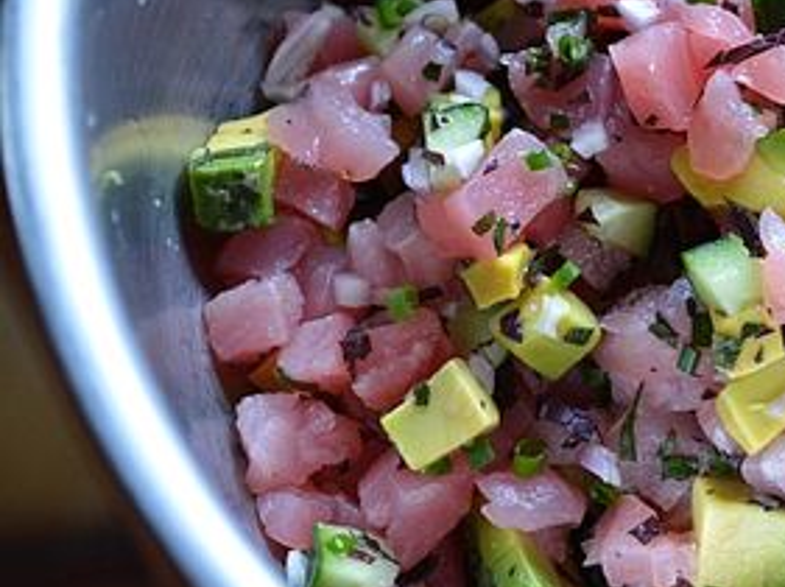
Query: What is the depth value of the diced raw tuna @ (493, 199)? No need to be exact.
Result: 12 inches
Query: Give me the direct distance from the green avocado cube @ (750, 546) to the diced raw tuna @ (493, 199). No need to be exact.
Result: 2 inches
